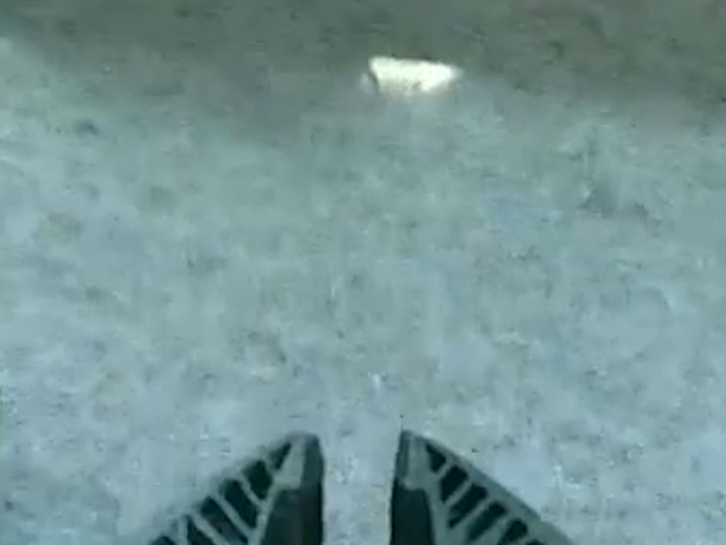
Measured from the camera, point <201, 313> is 25.6 centimeters away.
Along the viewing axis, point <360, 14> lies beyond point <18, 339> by 13.5 centimeters.
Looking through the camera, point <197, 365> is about 24.2 centimeters away.
